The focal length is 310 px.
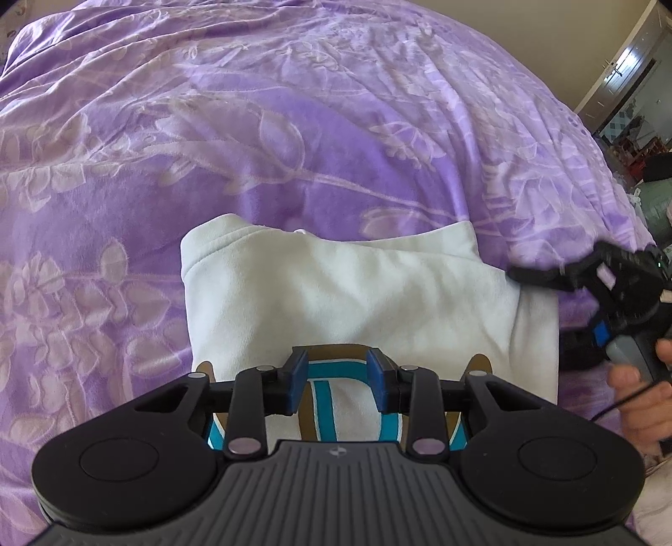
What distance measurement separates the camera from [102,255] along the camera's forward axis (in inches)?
6.83

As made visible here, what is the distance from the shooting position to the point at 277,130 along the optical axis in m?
0.27

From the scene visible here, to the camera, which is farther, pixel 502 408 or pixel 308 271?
pixel 308 271

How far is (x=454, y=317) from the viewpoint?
0.19m

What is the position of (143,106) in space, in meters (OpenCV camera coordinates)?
(-0.186, -0.167, 0.225)

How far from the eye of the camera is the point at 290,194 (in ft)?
0.81

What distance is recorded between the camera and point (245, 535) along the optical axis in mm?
36

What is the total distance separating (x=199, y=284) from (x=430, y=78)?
473 mm

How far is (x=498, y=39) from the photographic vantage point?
1.33 m

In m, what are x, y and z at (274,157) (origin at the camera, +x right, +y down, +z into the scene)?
(-0.054, -0.107, 0.256)

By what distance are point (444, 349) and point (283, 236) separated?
4.74 inches

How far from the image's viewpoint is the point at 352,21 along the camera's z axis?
0.50 m

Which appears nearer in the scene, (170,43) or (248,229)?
(248,229)

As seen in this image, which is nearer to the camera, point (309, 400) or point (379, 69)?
point (309, 400)

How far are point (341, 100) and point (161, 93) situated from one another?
198mm

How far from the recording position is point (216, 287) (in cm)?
17.1

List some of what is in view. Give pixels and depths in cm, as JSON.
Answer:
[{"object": "purple bedspread", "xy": [251, 139], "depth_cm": 25.4}]

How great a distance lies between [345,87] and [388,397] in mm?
357
